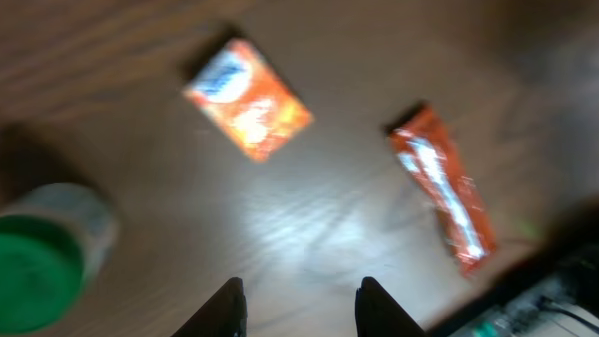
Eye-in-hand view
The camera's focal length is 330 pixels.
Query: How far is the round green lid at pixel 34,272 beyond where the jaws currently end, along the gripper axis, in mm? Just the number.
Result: 69
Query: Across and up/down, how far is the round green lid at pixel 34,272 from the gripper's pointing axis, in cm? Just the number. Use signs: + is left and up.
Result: [15.4, -5.6]
